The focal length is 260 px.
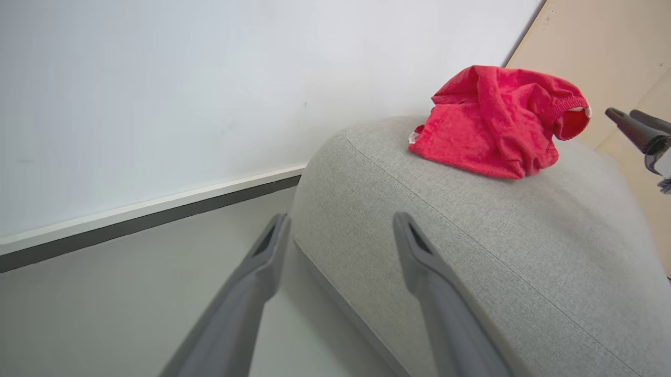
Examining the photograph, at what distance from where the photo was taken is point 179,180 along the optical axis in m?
0.52

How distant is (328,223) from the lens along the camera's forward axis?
410 mm

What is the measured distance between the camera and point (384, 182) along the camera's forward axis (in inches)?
13.74

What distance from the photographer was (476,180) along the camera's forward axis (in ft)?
1.14

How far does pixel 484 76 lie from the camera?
341 millimetres

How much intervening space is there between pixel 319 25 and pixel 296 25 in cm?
5.8

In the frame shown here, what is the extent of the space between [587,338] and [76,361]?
2.096 ft

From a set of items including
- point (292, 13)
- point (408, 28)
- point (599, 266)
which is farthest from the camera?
point (408, 28)

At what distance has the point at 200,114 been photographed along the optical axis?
467 millimetres

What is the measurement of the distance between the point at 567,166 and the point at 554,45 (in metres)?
0.98

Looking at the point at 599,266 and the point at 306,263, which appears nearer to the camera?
the point at 599,266

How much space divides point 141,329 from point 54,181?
26.8 cm

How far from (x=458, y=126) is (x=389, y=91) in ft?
1.74

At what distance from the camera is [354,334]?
0.50m

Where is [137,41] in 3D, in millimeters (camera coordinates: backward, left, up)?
(-339, 274, 219)

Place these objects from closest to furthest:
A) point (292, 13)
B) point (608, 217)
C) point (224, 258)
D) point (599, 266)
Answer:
point (599, 266) < point (608, 217) < point (292, 13) < point (224, 258)

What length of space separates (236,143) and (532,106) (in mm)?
547

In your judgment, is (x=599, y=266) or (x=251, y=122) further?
(x=251, y=122)

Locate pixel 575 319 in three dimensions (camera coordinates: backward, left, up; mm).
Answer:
(-248, -240, -120)

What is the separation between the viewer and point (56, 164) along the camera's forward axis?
36.2cm

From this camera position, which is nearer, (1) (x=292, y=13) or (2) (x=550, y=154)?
(2) (x=550, y=154)

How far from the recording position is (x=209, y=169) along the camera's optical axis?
0.56 meters

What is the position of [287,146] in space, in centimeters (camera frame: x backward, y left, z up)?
(-67.8, 12.9, 14.3)
